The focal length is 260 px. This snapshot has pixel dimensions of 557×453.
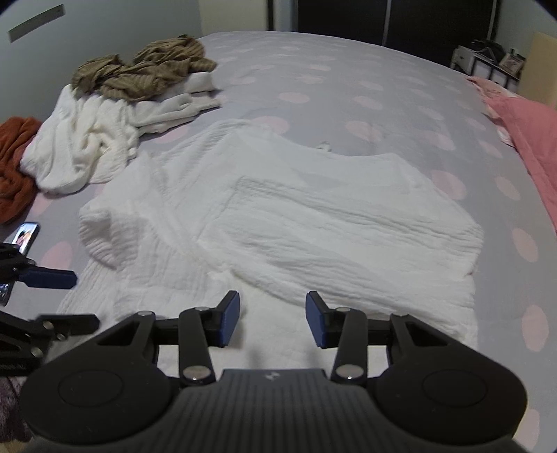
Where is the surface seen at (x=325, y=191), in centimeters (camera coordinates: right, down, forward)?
(6.3, -5.4, 32.4)

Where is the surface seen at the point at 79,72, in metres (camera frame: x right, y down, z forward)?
(-0.423, -0.349, 0.358)

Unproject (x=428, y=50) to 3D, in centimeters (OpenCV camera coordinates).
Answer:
(123.8, -149.0, 143.5)

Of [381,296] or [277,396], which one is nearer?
[277,396]

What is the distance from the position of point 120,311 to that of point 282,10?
8.055 ft

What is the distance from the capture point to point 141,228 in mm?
235

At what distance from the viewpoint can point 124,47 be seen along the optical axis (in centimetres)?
132.1

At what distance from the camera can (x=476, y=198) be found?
1.087ft

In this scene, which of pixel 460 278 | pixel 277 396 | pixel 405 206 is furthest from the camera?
pixel 405 206

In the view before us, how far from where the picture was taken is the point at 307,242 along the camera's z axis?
0.245 metres

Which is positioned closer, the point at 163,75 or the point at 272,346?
the point at 272,346

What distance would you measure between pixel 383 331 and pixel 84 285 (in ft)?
1.009

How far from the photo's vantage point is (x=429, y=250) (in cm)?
25.7

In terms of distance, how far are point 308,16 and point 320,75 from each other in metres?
1.763

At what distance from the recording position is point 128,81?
1.263 ft

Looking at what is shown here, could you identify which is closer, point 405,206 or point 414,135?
point 405,206

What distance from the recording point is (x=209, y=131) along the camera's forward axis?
37.5 cm

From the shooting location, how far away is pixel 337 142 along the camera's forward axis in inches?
15.90

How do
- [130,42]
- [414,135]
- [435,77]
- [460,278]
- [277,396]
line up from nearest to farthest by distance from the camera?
[277,396] < [460,278] < [414,135] < [435,77] < [130,42]

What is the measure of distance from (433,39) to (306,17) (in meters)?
1.080

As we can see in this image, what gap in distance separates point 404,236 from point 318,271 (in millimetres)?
120

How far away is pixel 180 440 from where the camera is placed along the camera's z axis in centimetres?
3.4

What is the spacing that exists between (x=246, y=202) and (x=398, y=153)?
0.276 meters
